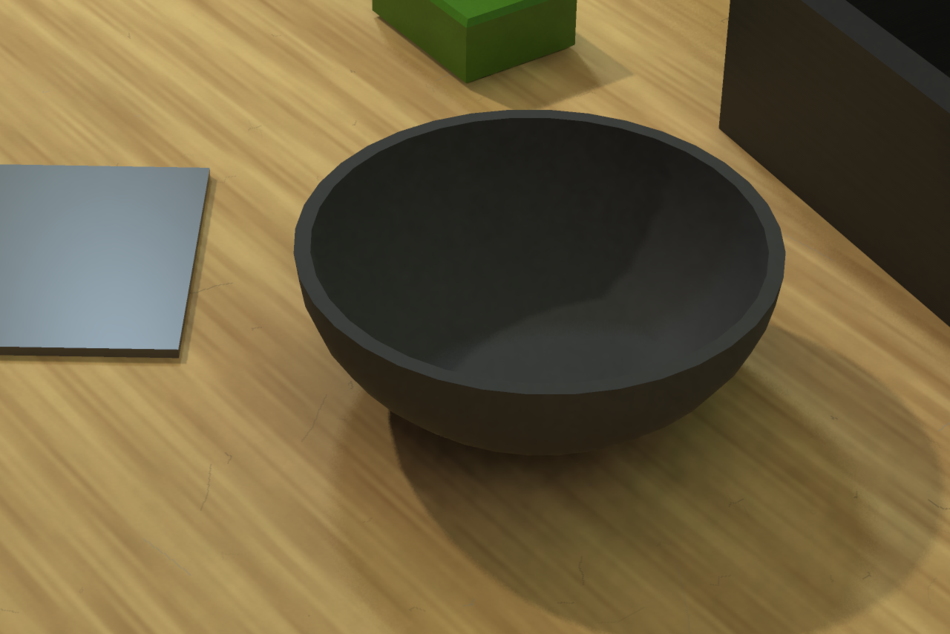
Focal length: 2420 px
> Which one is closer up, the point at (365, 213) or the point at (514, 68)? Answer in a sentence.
The point at (365, 213) is closest.
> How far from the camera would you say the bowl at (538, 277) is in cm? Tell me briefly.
47.2 centimetres.
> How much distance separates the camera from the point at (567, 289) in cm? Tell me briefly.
Roughly 47.0 centimetres from the viewpoint.
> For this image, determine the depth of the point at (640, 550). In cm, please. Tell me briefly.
41.7 centimetres from the camera.
